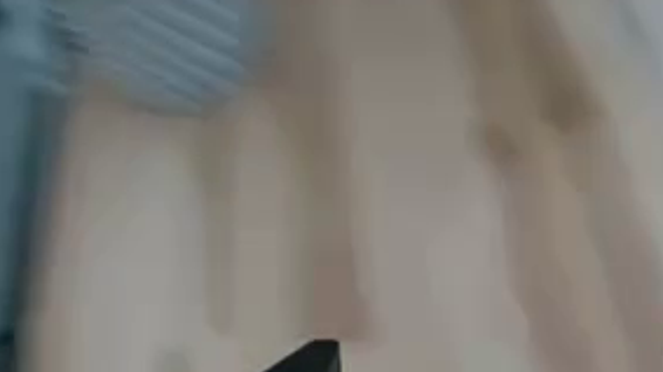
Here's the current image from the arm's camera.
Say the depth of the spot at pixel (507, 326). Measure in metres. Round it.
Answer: 0.42 m
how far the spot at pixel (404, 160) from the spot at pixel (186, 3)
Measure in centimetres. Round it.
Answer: 19 cm
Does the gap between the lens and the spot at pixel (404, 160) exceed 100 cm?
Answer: No
